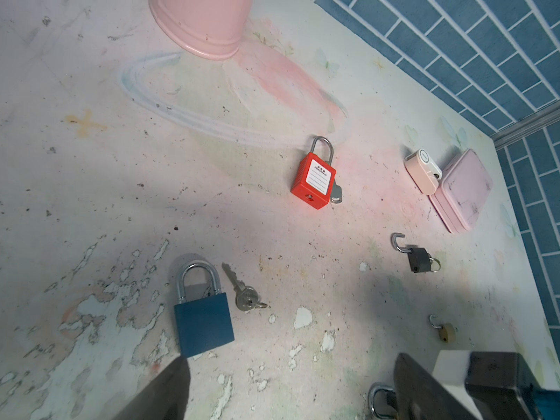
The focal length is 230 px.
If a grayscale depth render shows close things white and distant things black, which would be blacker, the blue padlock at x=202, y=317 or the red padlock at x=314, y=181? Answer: The red padlock.
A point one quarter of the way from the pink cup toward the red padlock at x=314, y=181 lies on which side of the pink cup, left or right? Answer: Right.
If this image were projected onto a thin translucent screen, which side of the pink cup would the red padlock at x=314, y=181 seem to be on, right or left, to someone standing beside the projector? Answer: Right.
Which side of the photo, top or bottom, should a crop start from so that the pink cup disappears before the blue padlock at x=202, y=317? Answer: Top.
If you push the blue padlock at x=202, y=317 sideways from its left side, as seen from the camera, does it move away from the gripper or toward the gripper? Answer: Toward the gripper.
